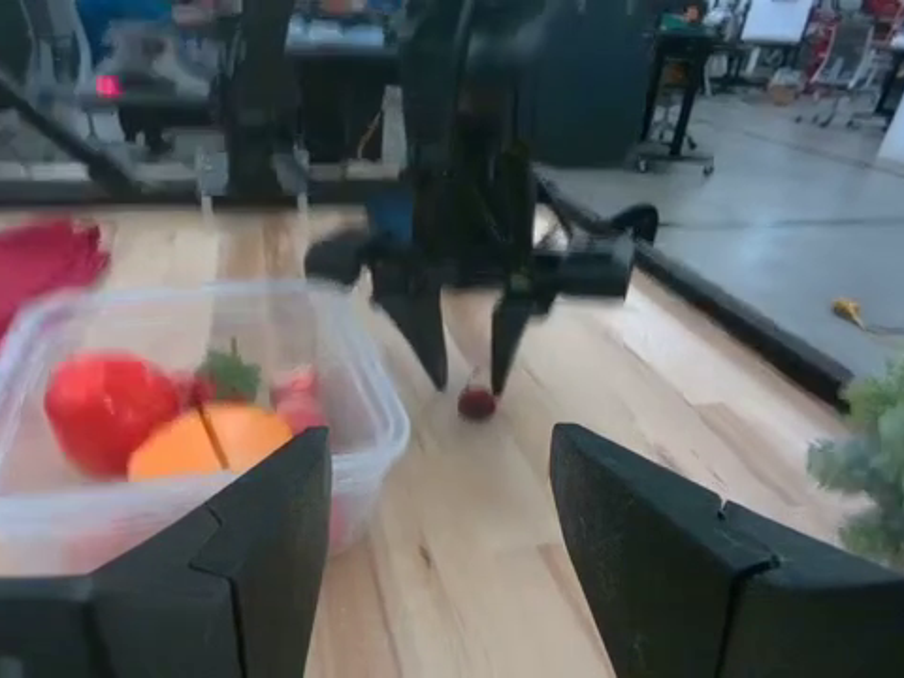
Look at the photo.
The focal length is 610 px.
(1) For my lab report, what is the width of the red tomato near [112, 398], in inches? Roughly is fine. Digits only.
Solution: 2
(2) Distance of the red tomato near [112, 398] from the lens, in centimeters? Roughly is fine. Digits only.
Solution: 28
